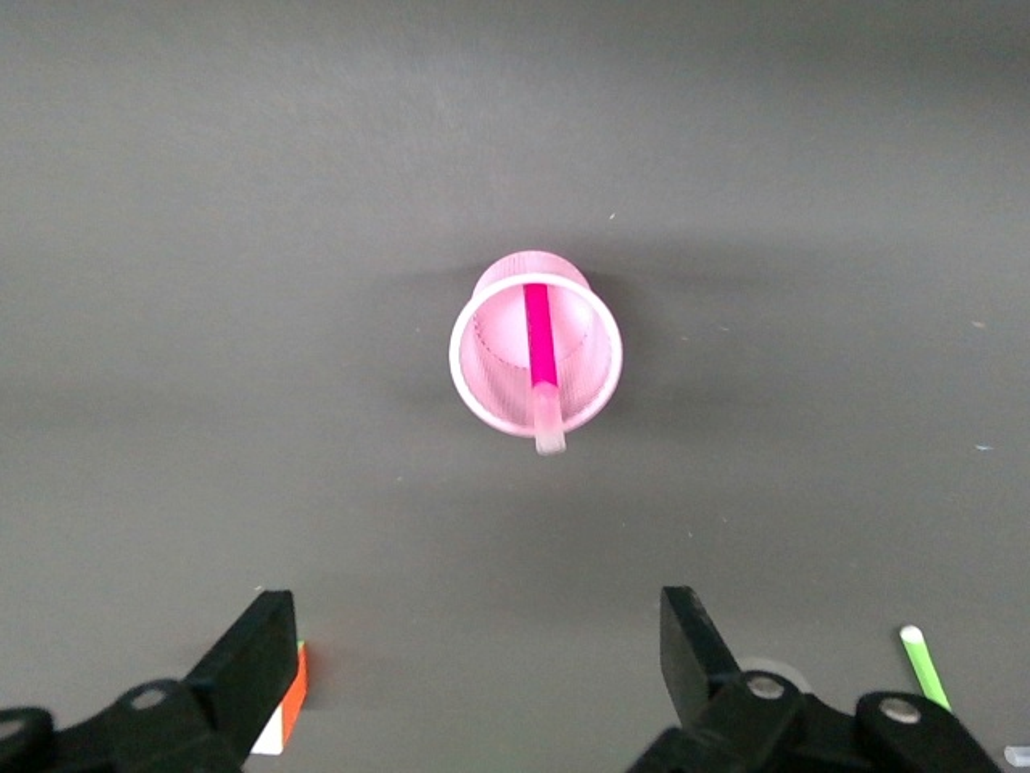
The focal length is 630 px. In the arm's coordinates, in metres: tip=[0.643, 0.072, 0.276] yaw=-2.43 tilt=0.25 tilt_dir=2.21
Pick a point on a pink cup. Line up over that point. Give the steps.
Pink cup: at (469, 382)
Where the gripper would land: (511, 353)
Gap right in the image ~ -0.020 m
Gap up in the image ~ 0.008 m (measured parallel to the ground, though from here the point appears below the landing spot)
Image right, in the arm's axes = (cos(yaw), sin(yaw)) = (cos(-2.43), sin(-2.43)) = (-0.757, -0.653)
Image up, in the arm's axes = (-sin(yaw), cos(yaw)) = (0.653, -0.757)
Move = gap right * image right + gap up * image up = -0.020 * (-0.757, -0.653) + 0.008 * (0.653, -0.757) = (0.020, 0.007) m
New position = tip + move = (0.643, 0.072) + (0.020, 0.007) = (0.663, 0.079) m
Distance to move = sqrt(0.020**2 + 0.007**2) = 0.021 m
Lined up before moving (within 0.02 m)? 0.021 >= 0.02, so no
